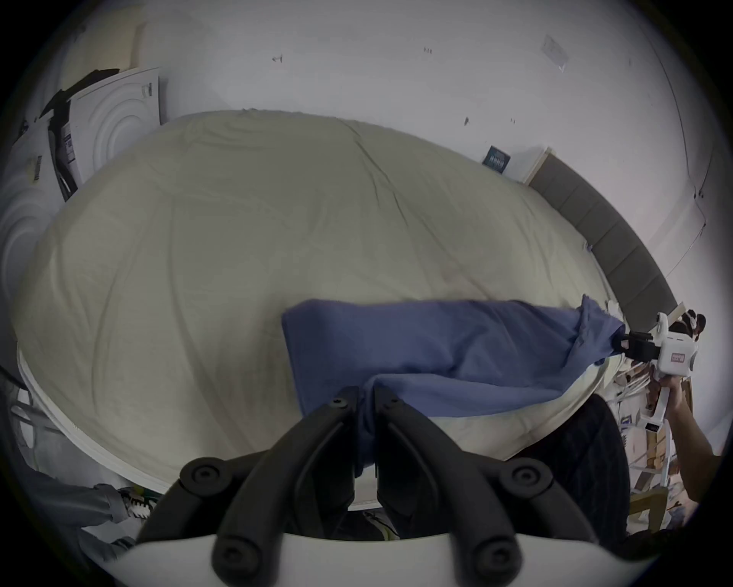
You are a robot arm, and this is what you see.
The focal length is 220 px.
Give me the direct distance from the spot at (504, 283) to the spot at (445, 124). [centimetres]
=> 103.9
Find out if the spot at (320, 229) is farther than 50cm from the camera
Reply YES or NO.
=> NO
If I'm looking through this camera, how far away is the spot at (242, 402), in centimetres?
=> 13.5
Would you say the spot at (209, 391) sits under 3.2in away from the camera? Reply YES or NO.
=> NO
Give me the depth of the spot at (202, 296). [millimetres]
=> 168
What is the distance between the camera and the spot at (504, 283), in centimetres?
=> 31.1
